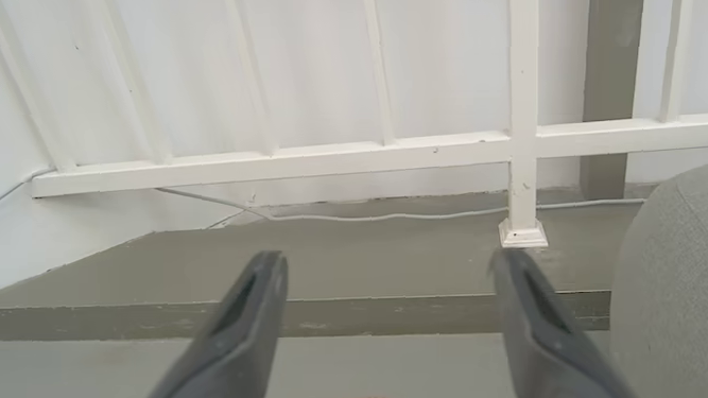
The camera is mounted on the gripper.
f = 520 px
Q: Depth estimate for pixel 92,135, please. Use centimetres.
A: Roughly 99 cm.
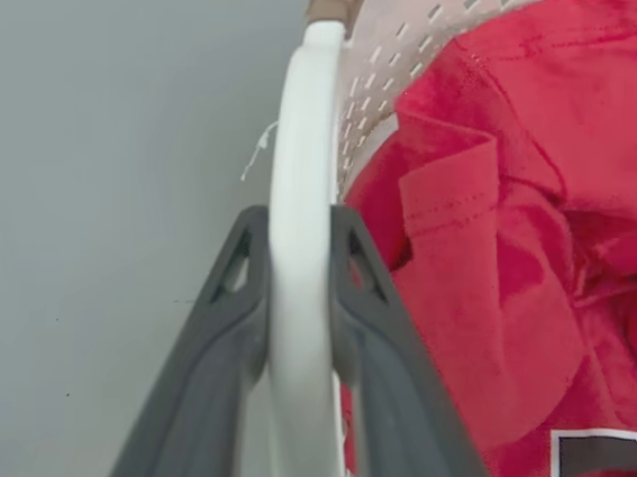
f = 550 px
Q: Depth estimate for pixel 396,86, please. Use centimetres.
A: Roughly 17 cm.
